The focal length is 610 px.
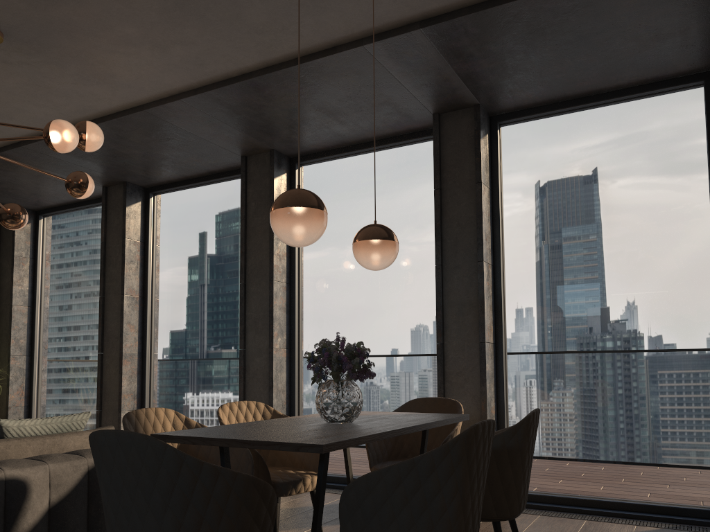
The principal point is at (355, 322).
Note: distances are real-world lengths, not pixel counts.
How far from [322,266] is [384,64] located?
2.00 metres

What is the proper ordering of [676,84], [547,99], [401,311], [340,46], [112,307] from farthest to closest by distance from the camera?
[112,307]
[401,311]
[547,99]
[676,84]
[340,46]

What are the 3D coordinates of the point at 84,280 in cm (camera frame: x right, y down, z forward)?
(-314, -49, 713)

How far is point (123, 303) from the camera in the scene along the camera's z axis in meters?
6.35

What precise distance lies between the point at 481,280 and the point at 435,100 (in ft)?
4.55

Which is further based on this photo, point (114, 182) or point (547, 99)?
point (114, 182)

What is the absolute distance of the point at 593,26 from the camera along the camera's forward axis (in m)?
3.59

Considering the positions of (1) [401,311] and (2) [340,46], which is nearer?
(2) [340,46]

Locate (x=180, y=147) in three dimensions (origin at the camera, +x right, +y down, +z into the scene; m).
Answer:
(-1.57, -1.57, 5.50)

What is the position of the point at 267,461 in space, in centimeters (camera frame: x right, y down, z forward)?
(-49, 79, 347)

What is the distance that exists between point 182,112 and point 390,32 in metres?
1.88

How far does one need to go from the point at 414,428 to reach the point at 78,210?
20.1ft

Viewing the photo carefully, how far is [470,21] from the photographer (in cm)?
353

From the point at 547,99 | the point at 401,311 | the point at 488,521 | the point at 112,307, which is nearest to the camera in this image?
the point at 488,521

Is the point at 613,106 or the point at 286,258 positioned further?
the point at 286,258

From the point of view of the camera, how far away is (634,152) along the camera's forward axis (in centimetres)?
435

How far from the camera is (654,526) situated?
3.92 meters

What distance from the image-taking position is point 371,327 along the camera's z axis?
5.27m

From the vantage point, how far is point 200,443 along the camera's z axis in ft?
7.21

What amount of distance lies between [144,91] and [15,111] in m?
1.18

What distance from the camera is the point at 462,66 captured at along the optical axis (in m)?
4.05

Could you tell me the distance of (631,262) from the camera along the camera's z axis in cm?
431

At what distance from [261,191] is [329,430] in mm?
3672
